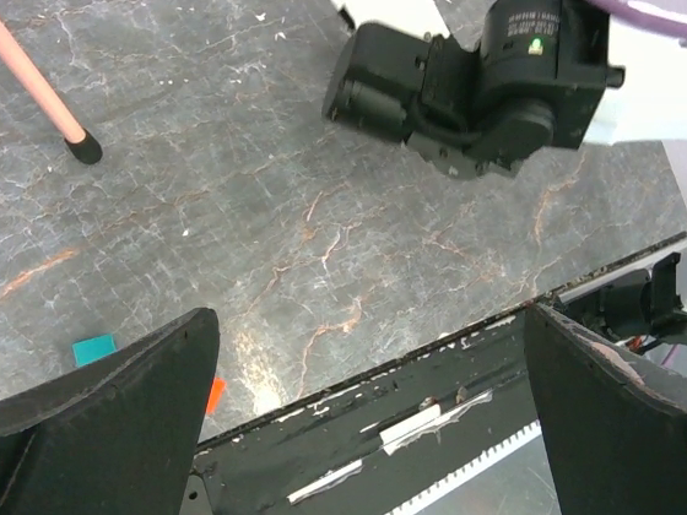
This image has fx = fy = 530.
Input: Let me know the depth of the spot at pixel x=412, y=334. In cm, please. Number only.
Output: 51.4
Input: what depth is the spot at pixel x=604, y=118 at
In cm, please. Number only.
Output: 27.5
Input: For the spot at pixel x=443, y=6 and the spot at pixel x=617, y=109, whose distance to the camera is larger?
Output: spot at pixel x=443, y=6
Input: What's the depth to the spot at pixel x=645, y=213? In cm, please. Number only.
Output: 72.7
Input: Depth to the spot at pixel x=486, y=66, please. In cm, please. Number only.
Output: 28.3
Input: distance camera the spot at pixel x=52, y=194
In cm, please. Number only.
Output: 40.0
